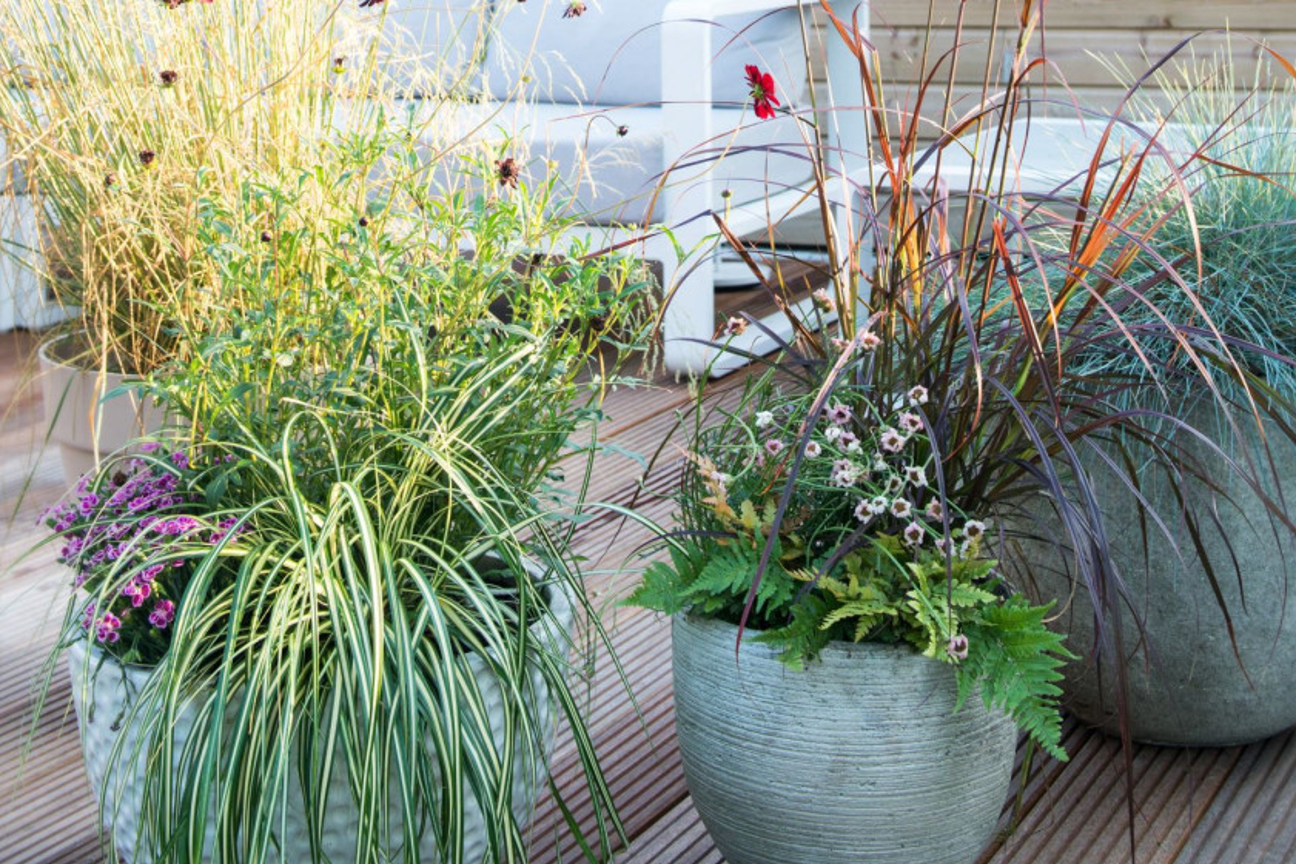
Range to the white ceramic planter at x=341, y=818? Answer in meters.
1.85 m
